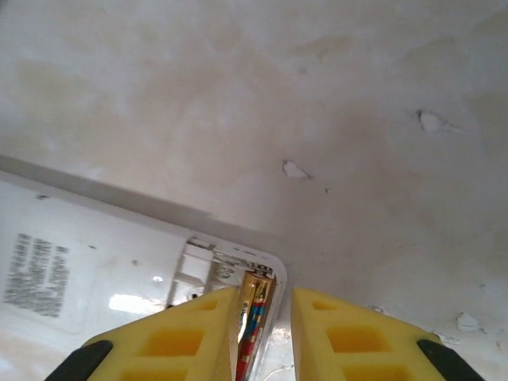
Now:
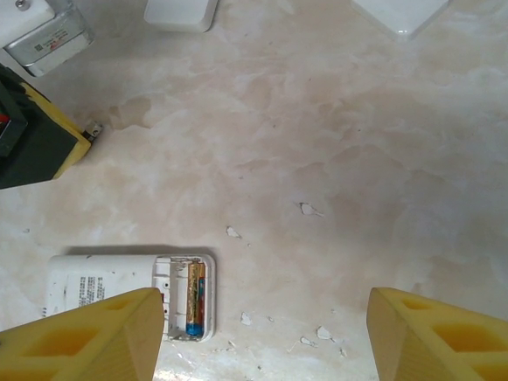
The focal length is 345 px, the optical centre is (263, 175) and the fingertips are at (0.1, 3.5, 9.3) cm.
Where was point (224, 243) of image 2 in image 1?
[281, 190]
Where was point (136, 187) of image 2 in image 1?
[90, 98]
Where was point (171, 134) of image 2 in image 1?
out of view
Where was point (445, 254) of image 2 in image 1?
out of view
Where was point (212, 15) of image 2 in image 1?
out of view
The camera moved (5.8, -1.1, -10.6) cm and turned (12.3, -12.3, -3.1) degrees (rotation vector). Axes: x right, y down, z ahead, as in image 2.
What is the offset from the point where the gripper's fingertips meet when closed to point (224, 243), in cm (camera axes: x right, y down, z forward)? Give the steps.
Match in image 1: (281, 190)
Lens distortion: small
Corrected for the turn = (281, 190) rotated by (-12.3, 12.3, 3.1) degrees = (356, 271)
Disparity in x = 356 - 224 = 132 px
Pixels from centre = 356 - 263 = 93 px
Depth = (focal length * move right - pixels from centre * move ahead) / disparity = (345 * 5.8 - 93 * (-10.6)) / 132 = (2001 - (-985.8)) / 132 = 2986.8 / 132 = 22.6 cm
Right of the camera = (x - centre x) * depth / focal length = (224 - 263) * 22.6 / 345 = -2.6 cm
Down from the camera = (y - centre y) * depth / focal length = (243 - 175) * 22.6 / 345 = 4.5 cm
Offset = (right, down, depth) - fingertips = (-2.6, 4.5, 22.6) - (0.1, 3.5, 9.3) = (-2.7, 1.0, 13.3) cm
If I closed now, would that point be between the fingertips? no
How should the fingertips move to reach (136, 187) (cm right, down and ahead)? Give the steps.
Match in image 1: (90, 98)
Lens distortion: small
Corrected for the turn = (90, 98) rotated by (-12.3, 12.3, 3.1) degrees = (180, 170)
Disparity in x = 180 - 136 = 44 px
Pixels from centre = 180 - 263 = -83 px
Depth = (focal length * move right - pixels from centre * move ahead) / disparity = (345 * 5.8 - (-83) * (-10.6)) / 44 = (2001 - 879.8) / 44 = 1121.2 / 44 = 25.5 cm
Right of the camera = (x - centre x) * depth / focal length = (136 - 263) * 25.5 / 345 = -9.4 cm
Down from the camera = (y - centre y) * depth / focal length = (187 - 175) * 25.5 / 345 = 0.9 cm
Offset = (right, down, depth) - fingertips = (-9.4, 0.9, 25.5) - (0.1, 3.5, 9.3) = (-9.5, -2.6, 16.2) cm
If I closed now, would that point be between the fingertips? no
